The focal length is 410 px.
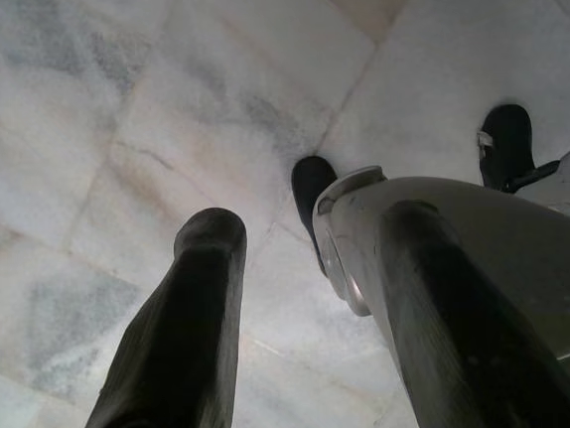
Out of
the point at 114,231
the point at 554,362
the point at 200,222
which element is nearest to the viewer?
the point at 554,362

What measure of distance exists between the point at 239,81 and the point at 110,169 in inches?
8.82

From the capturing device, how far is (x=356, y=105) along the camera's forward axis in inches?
21.96

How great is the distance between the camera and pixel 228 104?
21.96 inches

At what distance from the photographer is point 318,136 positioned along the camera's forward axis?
56.6cm

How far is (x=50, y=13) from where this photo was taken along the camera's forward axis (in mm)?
533

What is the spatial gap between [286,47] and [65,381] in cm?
61.5

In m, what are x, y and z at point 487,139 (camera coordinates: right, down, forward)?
(0.280, -0.104, 0.558)

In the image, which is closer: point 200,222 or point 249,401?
point 200,222

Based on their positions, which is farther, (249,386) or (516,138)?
(249,386)

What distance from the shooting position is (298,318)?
0.619 m

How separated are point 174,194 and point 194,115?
11.6 centimetres

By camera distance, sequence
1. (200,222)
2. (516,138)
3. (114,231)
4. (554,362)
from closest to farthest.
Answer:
(554,362)
(200,222)
(516,138)
(114,231)

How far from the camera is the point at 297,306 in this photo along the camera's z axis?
61.5cm

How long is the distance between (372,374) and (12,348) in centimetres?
56.8

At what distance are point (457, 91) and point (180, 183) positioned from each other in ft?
1.343

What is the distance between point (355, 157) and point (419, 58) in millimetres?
159

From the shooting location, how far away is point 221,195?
0.584 metres

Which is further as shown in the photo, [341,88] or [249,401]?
[249,401]

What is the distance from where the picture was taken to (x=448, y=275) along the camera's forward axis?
72 mm

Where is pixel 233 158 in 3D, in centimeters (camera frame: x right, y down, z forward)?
(-7.3, -8.0, 57.3)

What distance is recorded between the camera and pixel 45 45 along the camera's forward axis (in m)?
0.541

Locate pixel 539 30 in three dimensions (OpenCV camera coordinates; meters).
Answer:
(0.344, -0.248, 0.539)
